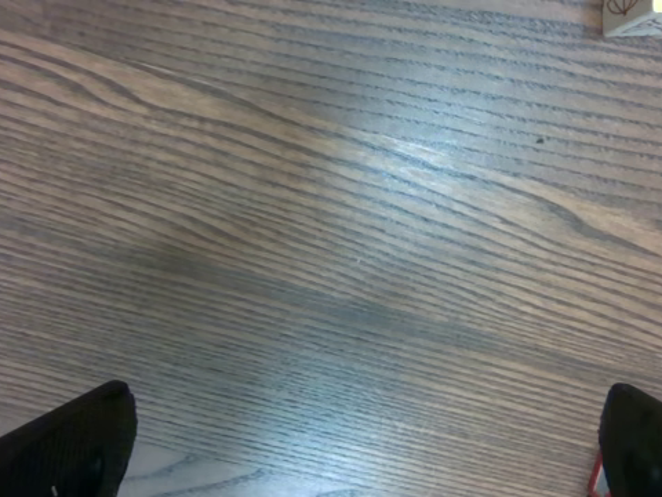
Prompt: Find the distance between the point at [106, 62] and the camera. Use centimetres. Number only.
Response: 18.7

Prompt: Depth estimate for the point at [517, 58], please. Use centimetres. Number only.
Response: 18.8

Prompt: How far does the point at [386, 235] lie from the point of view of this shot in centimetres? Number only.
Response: 19.9

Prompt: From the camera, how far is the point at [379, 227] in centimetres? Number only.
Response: 19.8

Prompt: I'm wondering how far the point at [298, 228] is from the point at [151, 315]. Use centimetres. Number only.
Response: 7.6

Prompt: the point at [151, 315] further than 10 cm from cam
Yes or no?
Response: Yes

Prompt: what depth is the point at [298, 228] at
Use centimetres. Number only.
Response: 19.8

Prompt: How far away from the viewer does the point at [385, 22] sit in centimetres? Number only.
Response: 18.6

